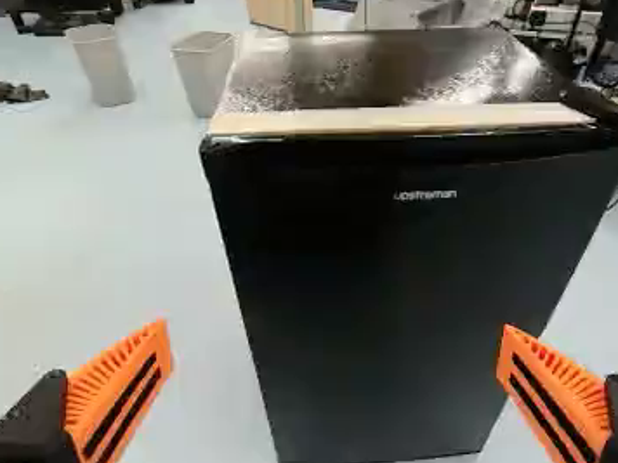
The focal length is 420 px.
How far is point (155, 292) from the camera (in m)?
1.33
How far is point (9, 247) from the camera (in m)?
1.49
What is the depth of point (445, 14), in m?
3.54
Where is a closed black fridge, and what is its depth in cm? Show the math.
Pixel: (408, 278)
Opposite edges: (226, 250), (589, 244)
Size in the image = sqrt((589 - 226)^2 + (250 - 244)^2) = 363 px
Physical size ≈ 46.2 cm
Distance from the camera = focal length * physical size / size in the image = 420 * 46.2 / 363 = 53.5 cm
